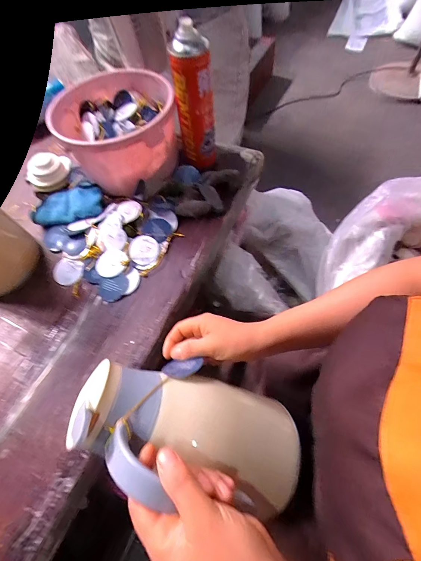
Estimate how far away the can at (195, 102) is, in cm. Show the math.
Opposite edges: (185, 16), (200, 168)
Actual size ≈ 26.9 cm
Apparent size = √((200 - 185)² + (168 - 16)²) = 153 px
Focal length ≈ 280 px
Depth = focal length × actual size / apparent size = 280 × 26.9 / 153 = 49.2 cm
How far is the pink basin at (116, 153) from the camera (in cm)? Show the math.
Opposite edges: (45, 122), (176, 123)
Actual size ≈ 25.0 cm
Apparent size = √((176 - 45)² + (123 - 122)²) = 131 px
Depth = focal length × actual size / apparent size = 280 × 25.0 / 131 = 53.4 cm
